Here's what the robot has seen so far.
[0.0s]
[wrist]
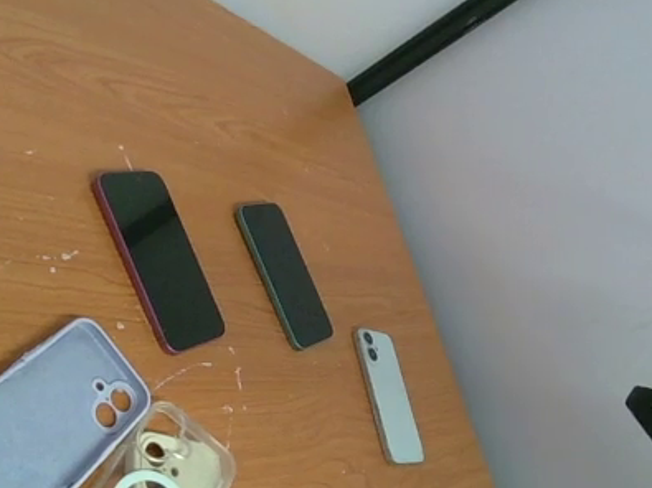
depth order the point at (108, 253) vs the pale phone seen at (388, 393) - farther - The pale phone seen at (388, 393)
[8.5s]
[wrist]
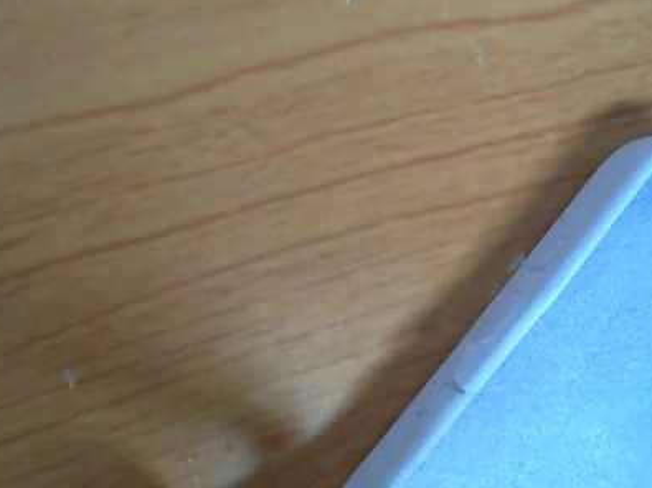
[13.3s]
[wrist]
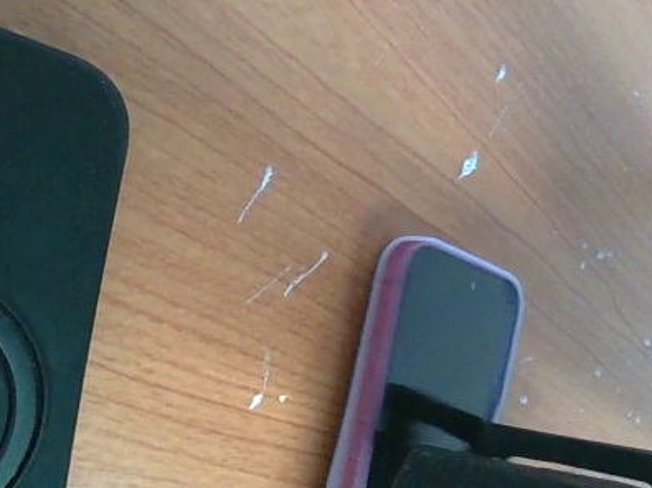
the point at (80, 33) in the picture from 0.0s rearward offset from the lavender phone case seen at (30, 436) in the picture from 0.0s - 200 millimeters
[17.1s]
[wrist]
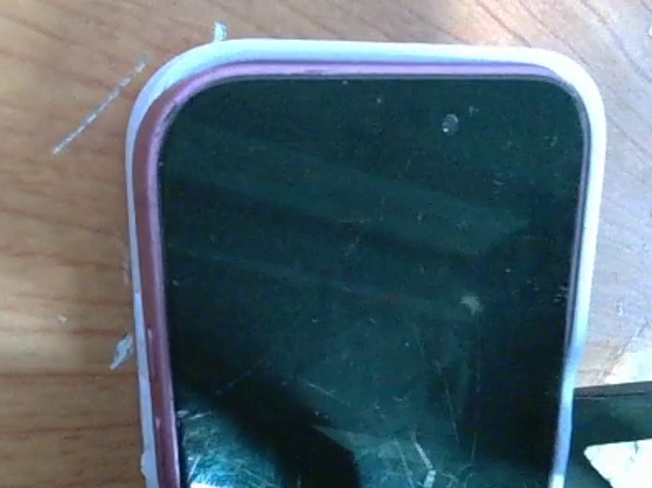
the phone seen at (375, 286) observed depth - 94 millimeters
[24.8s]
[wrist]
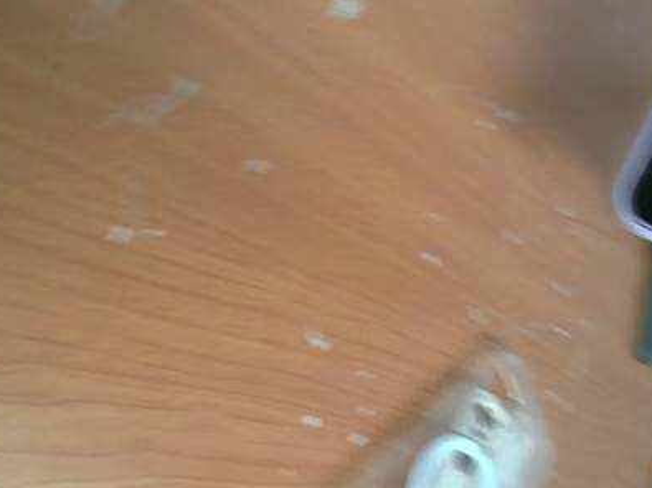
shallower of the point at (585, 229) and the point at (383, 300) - The point at (383, 300)
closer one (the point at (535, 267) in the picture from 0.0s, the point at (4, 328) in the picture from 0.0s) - The point at (4, 328) in the picture from 0.0s
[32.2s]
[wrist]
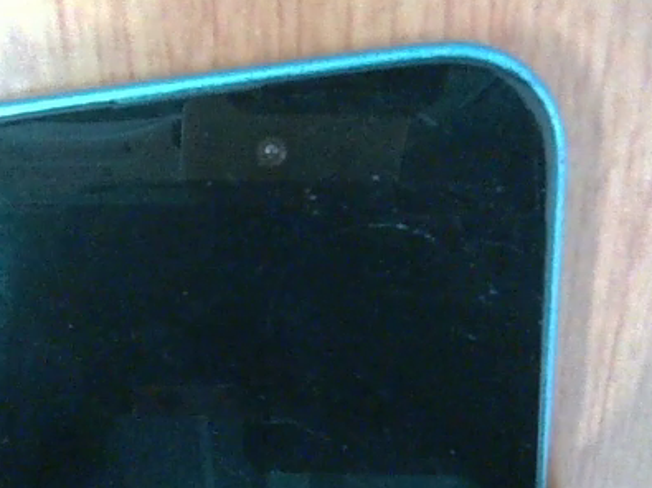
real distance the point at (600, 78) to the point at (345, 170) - 31 millimeters
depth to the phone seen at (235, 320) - 73 millimeters
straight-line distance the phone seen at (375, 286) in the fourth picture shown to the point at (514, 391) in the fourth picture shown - 33 millimeters
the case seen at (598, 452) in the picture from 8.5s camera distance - 120 millimeters
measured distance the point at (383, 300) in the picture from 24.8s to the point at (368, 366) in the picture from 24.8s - 28 millimeters
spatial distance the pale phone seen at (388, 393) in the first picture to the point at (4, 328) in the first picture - 422 millimeters
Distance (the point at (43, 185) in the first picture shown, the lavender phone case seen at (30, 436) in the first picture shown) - 177 millimeters
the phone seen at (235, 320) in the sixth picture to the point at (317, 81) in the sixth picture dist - 28 millimeters
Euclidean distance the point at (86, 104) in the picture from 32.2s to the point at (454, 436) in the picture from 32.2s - 57 millimeters
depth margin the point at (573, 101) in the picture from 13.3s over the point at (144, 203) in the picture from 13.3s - 136 millimeters
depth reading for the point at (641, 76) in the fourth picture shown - 210 millimeters
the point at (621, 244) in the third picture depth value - 336 millimeters
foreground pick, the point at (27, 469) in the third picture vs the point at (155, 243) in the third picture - The point at (27, 469) in the third picture
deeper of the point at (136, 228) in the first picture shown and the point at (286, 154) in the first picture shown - The point at (286, 154) in the first picture shown
